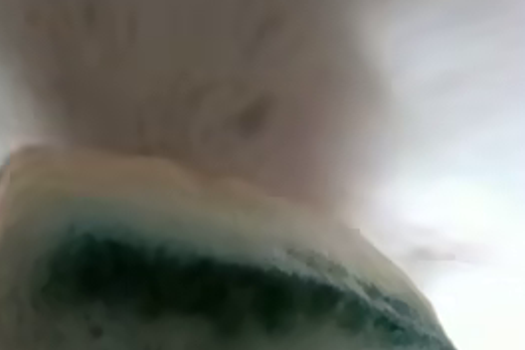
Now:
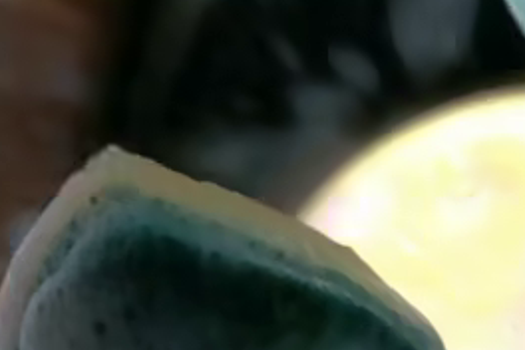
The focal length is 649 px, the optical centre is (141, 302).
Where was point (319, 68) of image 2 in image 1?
out of view
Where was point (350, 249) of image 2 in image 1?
out of view
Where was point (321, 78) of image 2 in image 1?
out of view
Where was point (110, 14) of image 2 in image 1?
out of view
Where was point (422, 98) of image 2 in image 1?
out of view
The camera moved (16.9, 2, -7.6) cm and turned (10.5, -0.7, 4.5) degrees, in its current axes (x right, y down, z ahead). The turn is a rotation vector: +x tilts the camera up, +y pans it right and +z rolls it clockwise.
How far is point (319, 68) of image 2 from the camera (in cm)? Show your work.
In image 1: out of view, so can't triangulate
Depth by eye ≈ 20.5 cm
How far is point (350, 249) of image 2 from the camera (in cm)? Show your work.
In image 1: out of view, so can't triangulate
Depth by eye ≈ 22.2 cm
